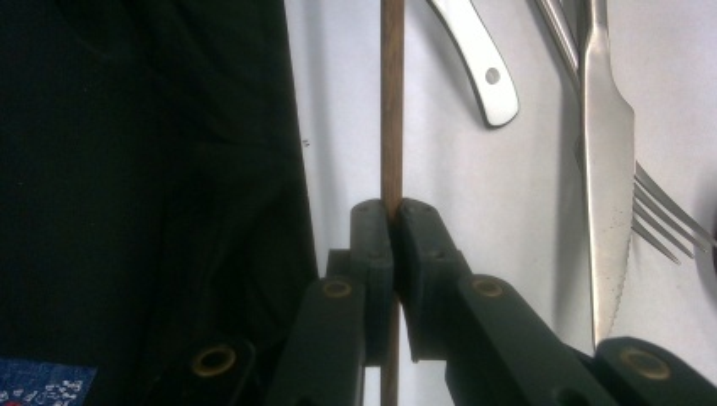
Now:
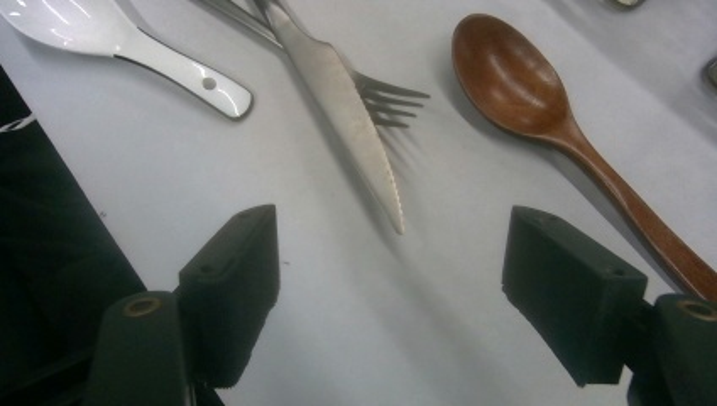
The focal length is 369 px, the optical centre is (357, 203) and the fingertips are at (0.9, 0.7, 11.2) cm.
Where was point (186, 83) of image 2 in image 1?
[472, 64]
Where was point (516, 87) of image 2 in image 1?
out of view
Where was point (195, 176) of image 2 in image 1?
[417, 160]
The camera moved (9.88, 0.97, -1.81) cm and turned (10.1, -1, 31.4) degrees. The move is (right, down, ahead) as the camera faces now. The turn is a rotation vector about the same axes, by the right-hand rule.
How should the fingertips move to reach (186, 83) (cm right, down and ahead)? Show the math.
Same point in image 1: (472, 64)
Lens distortion: small
With the camera's turn undone = (472, 64) rotated by (-10.1, 1, -31.4) degrees = (404, 93)
Shift in x = 404 − 186 = 218 px
Pixels from centre = 404 − 357 = 47 px
Depth = (focal length × move right − pixels from centre × move ahead) / shift = (369 × 9.88 − 47 × (-1.81)) / 218 = (3645.72 − (-85.07)) / 218 = 3730.79 / 218 = 17.1 cm
Right of the camera = (x − centre x) × depth / focal length = (186 − 357) × 17.1 / 369 = -7.9 cm
Down from the camera = (y − centre y) × depth / focal length = (83 − 203) × 17.1 / 369 = -5.6 cm
From the fingertips = (right, down, depth) − fingertips = (-7.9, -5.6, 17.1) − (0.9, 0.7, 11.2) = (-8.8, -6.3, 5.9) cm
Is that point where the fingertips would close? no
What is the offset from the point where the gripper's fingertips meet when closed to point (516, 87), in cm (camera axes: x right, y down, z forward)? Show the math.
Same point in image 1: out of view, so can't triangulate
Depth ≈ 16.3 cm
Right of the camera = (x − centre x) × depth / focal length = (516 − 357) × 16.3 / 369 = 7.0 cm
Down from the camera = (y − centre y) × depth / focal length = (87 − 203) × 16.3 / 369 = -5.1 cm
From the fingertips = (right, down, depth) − fingertips = (7.0, -5.1, 16.3) − (0.9, 0.7, 11.2) = (6.1, -5.8, 5.1) cm
Is that point where the fingertips would close? no
